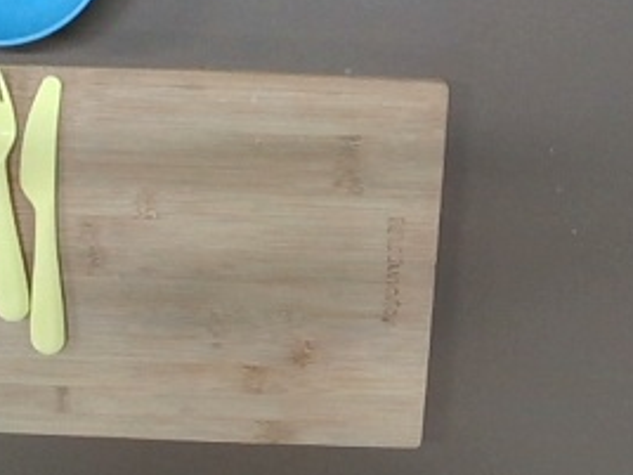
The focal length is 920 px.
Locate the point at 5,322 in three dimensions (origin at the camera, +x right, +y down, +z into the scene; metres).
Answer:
(-0.195, 0.053, 0.571)

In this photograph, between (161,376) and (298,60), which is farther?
(161,376)

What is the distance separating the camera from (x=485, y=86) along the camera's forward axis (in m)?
0.553

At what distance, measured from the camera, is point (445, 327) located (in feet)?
1.951

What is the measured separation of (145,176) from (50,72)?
0.272 feet

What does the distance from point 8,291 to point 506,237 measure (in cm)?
31.0

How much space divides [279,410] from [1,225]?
0.686 ft

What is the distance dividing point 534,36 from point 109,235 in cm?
28.4

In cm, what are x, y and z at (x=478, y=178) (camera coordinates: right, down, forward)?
(9.9, -3.7, 56.9)

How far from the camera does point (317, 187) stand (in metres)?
0.554

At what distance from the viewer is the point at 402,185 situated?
55.6cm

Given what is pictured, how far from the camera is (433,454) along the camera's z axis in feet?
2.030

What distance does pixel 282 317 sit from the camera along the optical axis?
1.895 ft

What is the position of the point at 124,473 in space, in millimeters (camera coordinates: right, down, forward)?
(-128, 155, 615)

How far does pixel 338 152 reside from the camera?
1.800ft

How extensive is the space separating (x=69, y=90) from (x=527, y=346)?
329 mm

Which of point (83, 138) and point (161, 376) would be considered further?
point (161, 376)

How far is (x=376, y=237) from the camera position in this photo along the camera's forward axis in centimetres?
56.5

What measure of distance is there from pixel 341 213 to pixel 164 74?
0.135m

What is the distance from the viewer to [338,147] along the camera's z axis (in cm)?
54.8
